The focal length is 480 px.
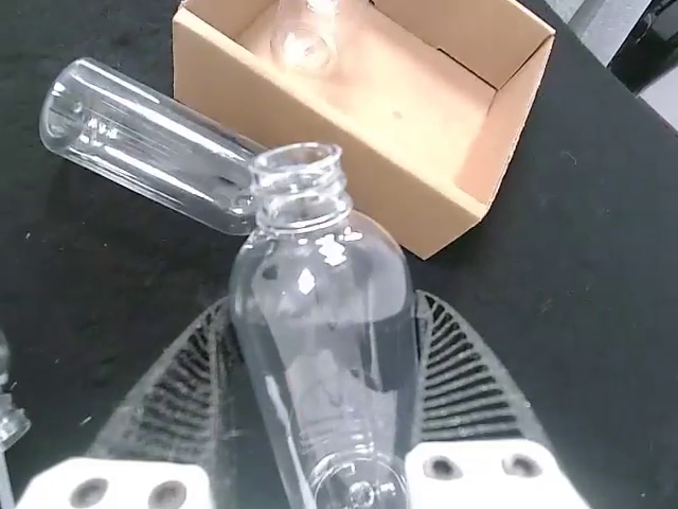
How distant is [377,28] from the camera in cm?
30.9

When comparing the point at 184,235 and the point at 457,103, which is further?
the point at 457,103

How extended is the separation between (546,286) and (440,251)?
0.066 meters

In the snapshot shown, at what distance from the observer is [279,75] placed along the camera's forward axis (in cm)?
20.5

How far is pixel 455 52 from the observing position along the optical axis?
12.42 inches

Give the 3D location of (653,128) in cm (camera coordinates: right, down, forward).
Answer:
(24.1, -9.0, 36.3)

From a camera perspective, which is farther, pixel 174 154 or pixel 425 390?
pixel 174 154

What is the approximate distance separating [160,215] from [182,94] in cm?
6.2

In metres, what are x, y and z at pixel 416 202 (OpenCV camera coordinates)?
(0.038, -0.021, 0.216)

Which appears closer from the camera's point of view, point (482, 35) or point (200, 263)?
point (200, 263)

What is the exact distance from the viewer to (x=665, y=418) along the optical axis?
260mm

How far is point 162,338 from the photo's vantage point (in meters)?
0.197

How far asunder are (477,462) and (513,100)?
24.6 cm

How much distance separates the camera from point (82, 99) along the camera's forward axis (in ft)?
0.628

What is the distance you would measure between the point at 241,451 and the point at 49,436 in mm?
69

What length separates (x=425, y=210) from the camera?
0.218 meters

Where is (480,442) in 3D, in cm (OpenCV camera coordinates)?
(2.5, 3.3, 8.2)

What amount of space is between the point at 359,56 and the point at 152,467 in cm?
27.0

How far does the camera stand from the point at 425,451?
8.0cm

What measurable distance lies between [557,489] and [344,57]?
0.266 metres

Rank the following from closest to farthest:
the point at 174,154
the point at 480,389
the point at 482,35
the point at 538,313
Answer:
the point at 480,389, the point at 174,154, the point at 538,313, the point at 482,35

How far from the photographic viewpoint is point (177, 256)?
0.212 metres

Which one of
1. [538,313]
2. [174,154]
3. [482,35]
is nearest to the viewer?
[174,154]
